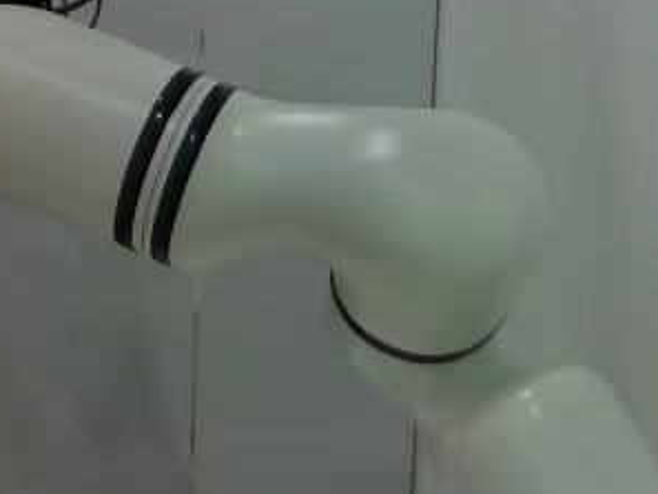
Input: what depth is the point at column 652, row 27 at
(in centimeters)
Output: about 135.6 cm
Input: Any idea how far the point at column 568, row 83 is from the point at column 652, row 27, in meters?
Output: about 0.206 m
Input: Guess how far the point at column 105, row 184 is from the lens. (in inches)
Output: about 18.1 in
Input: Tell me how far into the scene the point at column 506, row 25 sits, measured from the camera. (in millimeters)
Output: about 1753 mm
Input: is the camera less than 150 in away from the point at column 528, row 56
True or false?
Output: true
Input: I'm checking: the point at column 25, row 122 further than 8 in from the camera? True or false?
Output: true
